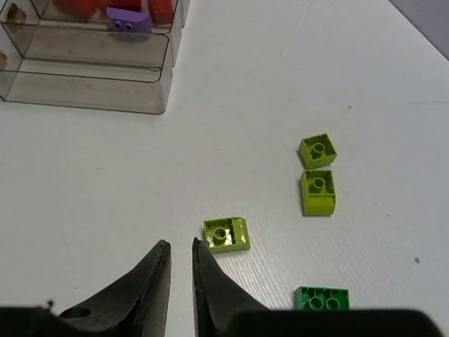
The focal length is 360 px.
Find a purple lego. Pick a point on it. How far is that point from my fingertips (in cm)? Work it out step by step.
Where the fingertips would meet: at (181, 248), depth: about 14.9 cm
Purple lego: at (128, 21), depth: about 48.7 cm
Ahead = object depth - fingertip depth = 48.7 - 14.9 = 33.8 cm
Right of the fingertips: about -8.7 cm
Down from the fingertips: about -27.7 cm
Distance = sqrt(ahead^2 + right^2 + down^2) = sqrt(33.8^2 + (-8.7)^2 + (-27.7)^2) = 44.6 cm
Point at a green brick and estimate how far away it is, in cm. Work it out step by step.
Pixel: (317, 150)
Opposite edges: (301, 156), (333, 146)
Size in the image = sqrt((333 - 301)^2 + (156 - 146)^2) = 34 px
Real size: about 3.8 cm
Distance from the camera = focal length * real size / size in the image = 360 * 3.8 / 34 = 40.2 cm
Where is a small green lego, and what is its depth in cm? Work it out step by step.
Pixel: (225, 235)
Opposite edges: (204, 237), (248, 232)
Size in the image = sqrt((248 - 204)^2 + (237 - 232)^2) = 44 px
Real size: about 4.7 cm
Distance from the camera = focal length * real size / size in the image = 360 * 4.7 / 44 = 38.5 cm
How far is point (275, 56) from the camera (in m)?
0.497
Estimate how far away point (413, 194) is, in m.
0.408
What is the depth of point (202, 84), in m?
0.481
